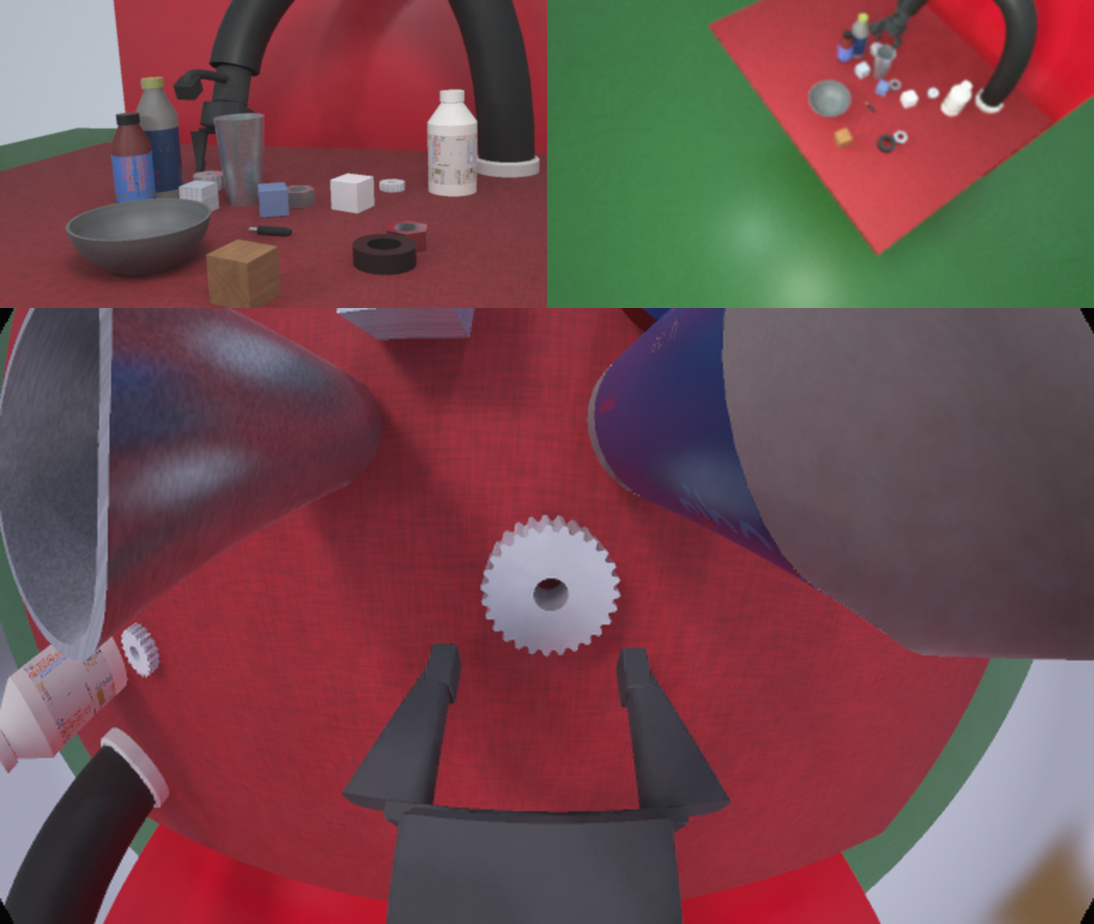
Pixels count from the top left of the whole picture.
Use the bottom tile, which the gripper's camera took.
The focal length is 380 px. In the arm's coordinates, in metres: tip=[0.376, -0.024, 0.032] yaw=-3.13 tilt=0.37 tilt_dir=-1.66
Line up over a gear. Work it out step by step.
Gear: at (553, 605)
Spot straight below the gripper: (537, 637)
Gap right in the picture ~ 0.004 m
Gap up in the picture ~ 0.021 m
Picture right, in the arm's axes = (cos(yaw), sin(yaw)) = (cos(-3.13), sin(-3.13)) = (-1.000, -0.012)
Picture up, in the arm's axes = (-sin(yaw), cos(yaw)) = (0.012, -1.000)
Move = gap right * picture right + gap up * picture up = 0.004 * (-1.000, -0.012) + 0.021 * (0.012, -1.000) = (-0.004, -0.021) m
New position = tip + move = (0.376, -0.024) + (-0.004, -0.021) = (0.372, -0.045) m
Length of the move = sqrt((-0.004)**2 + (-0.021)**2) = 0.021 m
Lined up to begin with (within 0.02 m)? 0.021 >= 0.02, so no
